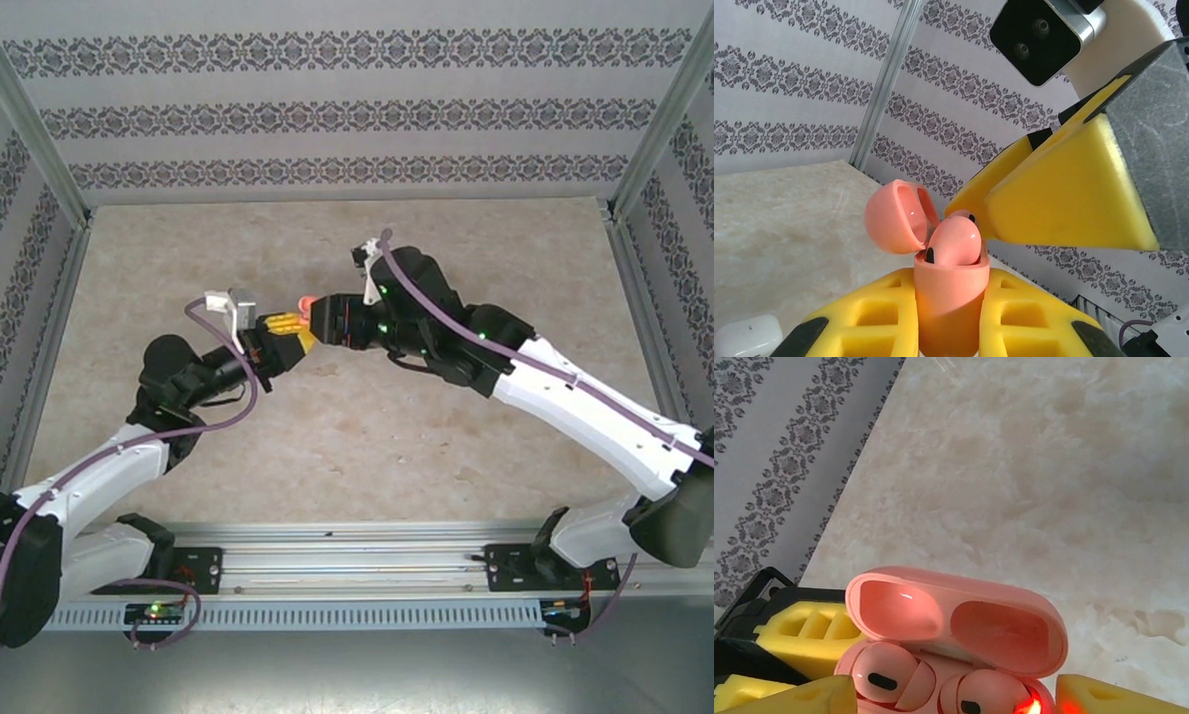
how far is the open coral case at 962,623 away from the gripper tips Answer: The open coral case at 962,623 is 1.7 cm away.
